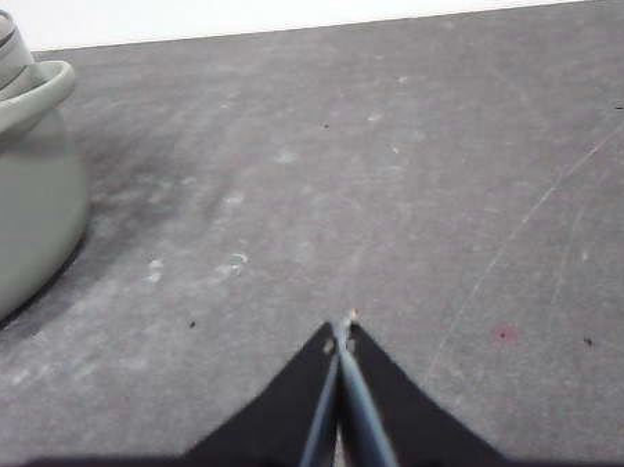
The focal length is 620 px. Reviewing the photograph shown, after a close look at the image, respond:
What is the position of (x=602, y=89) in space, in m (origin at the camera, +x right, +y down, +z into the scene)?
(0.231, -0.115, 0.485)

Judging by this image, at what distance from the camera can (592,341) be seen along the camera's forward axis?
0.905 feet

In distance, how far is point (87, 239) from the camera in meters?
0.42

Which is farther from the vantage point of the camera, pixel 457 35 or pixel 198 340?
pixel 457 35

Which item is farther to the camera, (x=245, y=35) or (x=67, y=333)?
(x=245, y=35)

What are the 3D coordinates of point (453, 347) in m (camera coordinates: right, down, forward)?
(0.065, 0.053, 0.288)

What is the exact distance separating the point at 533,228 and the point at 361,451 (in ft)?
0.91

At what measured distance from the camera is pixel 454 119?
48.3 centimetres

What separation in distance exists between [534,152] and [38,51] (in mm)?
710

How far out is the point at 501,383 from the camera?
0.27 metres

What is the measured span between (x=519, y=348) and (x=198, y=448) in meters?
0.23

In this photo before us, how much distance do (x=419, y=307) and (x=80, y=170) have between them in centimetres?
23.2

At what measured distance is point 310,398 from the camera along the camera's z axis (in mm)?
95

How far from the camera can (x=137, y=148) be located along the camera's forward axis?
1.758 feet

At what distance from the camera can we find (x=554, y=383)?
0.26 m

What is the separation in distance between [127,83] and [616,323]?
22.12 inches

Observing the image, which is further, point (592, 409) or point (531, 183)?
point (531, 183)

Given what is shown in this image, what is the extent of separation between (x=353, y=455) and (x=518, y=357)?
0.18m

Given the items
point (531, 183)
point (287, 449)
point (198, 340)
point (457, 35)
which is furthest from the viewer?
point (457, 35)

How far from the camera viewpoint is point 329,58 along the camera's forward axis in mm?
650

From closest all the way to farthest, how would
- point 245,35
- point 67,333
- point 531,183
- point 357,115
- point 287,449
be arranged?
point 287,449 → point 67,333 → point 531,183 → point 357,115 → point 245,35

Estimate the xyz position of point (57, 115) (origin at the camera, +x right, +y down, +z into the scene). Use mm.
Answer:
(-150, -70, 377)

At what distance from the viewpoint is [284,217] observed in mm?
406
